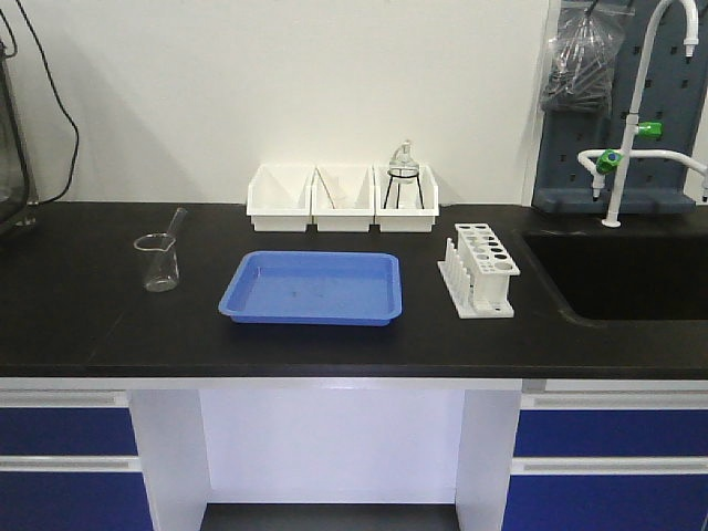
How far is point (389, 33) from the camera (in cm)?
139.4
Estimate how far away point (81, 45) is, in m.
1.42
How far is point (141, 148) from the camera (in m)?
1.54
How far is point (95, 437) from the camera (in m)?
1.02
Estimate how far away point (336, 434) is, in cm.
145.8
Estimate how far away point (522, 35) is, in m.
1.40
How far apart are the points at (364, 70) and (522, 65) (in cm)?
41.4
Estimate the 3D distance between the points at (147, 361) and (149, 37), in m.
0.91
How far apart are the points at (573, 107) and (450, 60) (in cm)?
33.8
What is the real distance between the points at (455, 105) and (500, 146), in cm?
17.2
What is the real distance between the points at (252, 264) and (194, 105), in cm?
57.9
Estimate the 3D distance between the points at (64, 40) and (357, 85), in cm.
76.9
